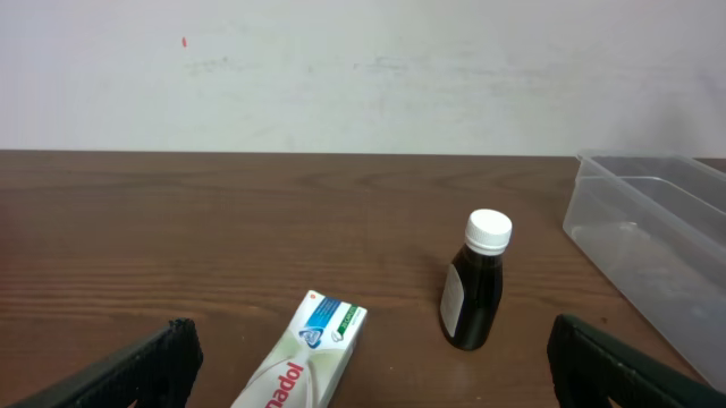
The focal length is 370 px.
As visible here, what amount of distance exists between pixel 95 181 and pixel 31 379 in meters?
0.328

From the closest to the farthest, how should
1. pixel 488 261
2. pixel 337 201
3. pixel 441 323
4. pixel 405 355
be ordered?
pixel 488 261 → pixel 405 355 → pixel 441 323 → pixel 337 201

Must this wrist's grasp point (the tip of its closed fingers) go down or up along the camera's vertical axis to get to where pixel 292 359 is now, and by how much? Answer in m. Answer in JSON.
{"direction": "down", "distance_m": 0.070}

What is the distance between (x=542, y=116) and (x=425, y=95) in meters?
0.203

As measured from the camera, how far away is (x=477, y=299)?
0.268 metres

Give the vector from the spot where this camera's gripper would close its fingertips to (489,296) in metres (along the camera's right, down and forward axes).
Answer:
(0.091, 0.033, 0.173)

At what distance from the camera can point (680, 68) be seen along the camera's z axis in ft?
1.904

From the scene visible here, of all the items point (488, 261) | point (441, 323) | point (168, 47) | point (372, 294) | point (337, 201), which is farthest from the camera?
point (168, 47)

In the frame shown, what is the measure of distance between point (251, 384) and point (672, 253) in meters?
0.335

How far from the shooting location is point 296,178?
1.778 ft

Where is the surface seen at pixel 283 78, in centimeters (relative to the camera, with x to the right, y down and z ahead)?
(-12.6, -19.1, 55.6)

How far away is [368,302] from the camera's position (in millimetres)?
339

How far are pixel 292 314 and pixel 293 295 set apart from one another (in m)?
0.024

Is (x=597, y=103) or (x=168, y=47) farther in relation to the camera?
(x=597, y=103)

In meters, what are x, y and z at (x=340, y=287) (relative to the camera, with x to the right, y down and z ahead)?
(-0.024, 0.079, 0.354)

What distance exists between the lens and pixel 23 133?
579 mm

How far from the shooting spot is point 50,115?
566 mm

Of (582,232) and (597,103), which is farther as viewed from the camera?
(597,103)

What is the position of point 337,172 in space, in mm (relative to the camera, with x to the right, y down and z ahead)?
(-44, -49, 566)

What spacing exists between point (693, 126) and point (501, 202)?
16.69 inches

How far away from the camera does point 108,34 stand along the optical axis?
20.19 inches

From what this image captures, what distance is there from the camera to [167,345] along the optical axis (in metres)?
0.082

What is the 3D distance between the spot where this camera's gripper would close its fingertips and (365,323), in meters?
0.232

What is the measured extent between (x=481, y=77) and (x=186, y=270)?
489 millimetres

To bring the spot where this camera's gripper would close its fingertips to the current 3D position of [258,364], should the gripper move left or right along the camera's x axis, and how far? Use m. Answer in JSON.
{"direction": "left", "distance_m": 0.081}

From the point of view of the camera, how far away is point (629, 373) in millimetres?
67

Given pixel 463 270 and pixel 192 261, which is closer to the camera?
pixel 463 270
